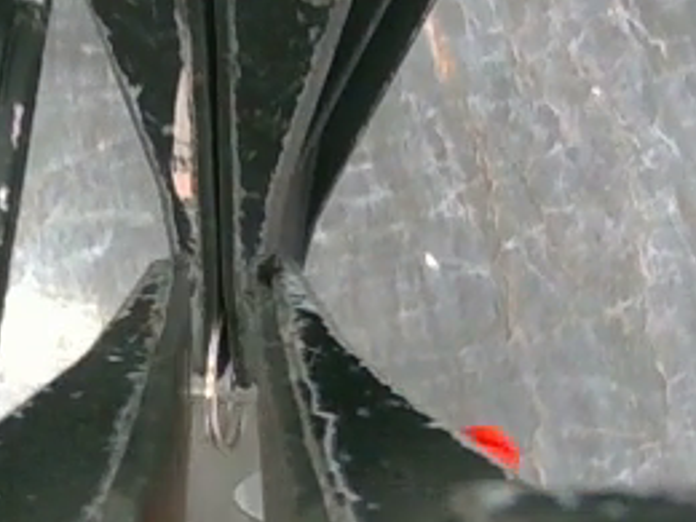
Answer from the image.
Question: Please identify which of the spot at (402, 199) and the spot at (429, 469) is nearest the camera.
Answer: the spot at (429, 469)

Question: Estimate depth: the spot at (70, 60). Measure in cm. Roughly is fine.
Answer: approximately 46 centimetres

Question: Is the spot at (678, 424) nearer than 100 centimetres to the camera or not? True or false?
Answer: true

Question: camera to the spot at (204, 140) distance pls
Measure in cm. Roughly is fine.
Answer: approximately 16 centimetres

